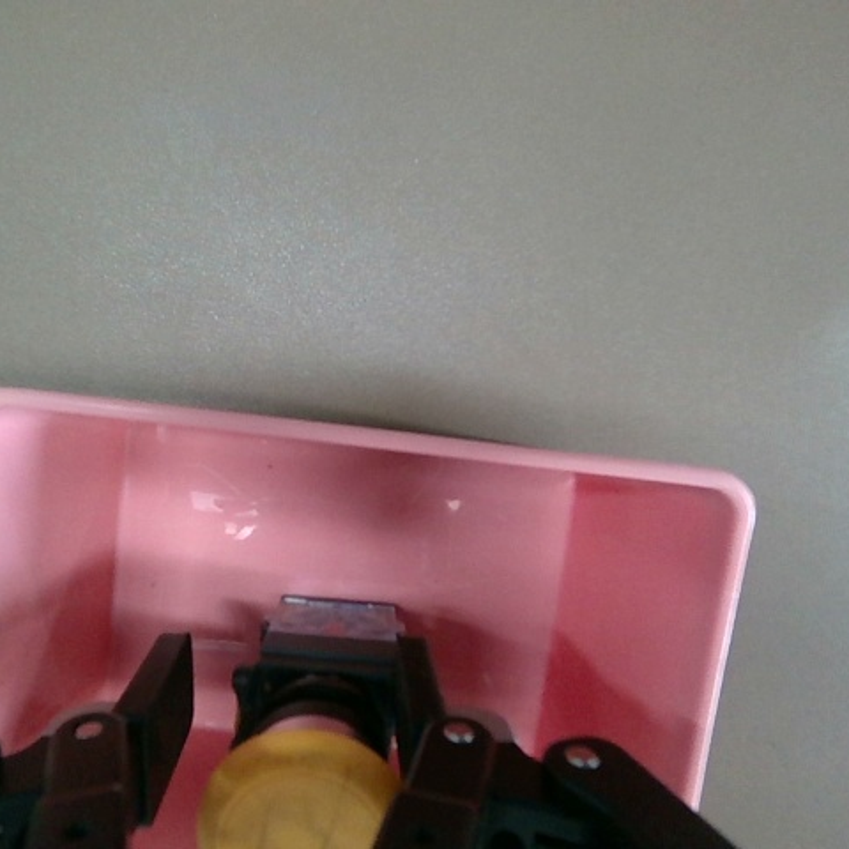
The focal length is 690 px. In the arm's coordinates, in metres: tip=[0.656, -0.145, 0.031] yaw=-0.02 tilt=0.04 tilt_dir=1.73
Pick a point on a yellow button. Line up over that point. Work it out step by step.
Yellow button: pixel (289, 787)
Going straight down, the gripper lands at: (297, 676)
Gap right in the image ≈ 0.002 m
Gap up in the image ≈ 0.001 m
Image right, in the arm's axes = (cos(yaw), sin(yaw)) = (cos(-0.02), sin(-0.02)) = (1.000, -0.020)
Image up, in the arm's axes = (-sin(yaw), cos(yaw)) = (0.020, 1.000)
Move = gap right × image right + gap up × image up = 0.002 × (1.000, -0.020) + 0.001 × (0.020, 1.000) = (0.002, 0.001) m
New position = tip + move = (0.656, -0.145) + (0.002, 0.001) = (0.658, -0.144) m
Distance to move = √(0.002² + 0.001²) = 0.002 m
Lined up before the move (within 0.02 m)? 0.002 < 0.02, so yes
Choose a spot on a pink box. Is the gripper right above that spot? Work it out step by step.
Pink box: pixel (568, 582)
Going straight down, the gripper lands at: (297, 676)
Gap right in the image ≈ 0.074 m
Gap up in the image ≈ 0.013 m
Image right, in the arm's axes = (cos(yaw), sin(yaw)) = (cos(-0.02), sin(-0.02)) = (1.000, -0.020)
Image up, in the arm's axes = (-sin(yaw), cos(yaw)) = (0.020, 1.000)
Move = gap right × image right + gap up × image up = 0.074 × (1.000, -0.020) + 0.013 × (0.020, 1.000) = (0.074, 0.012) m
New position = tip + move = (0.656, -0.145) + (0.074, 0.012) = (0.730, -0.133) m
Distance to move = √(0.074² + 0.012²) = 0.075 m
Lined up (within 0.02 m)? 0.075 ≥ 0.02, so no
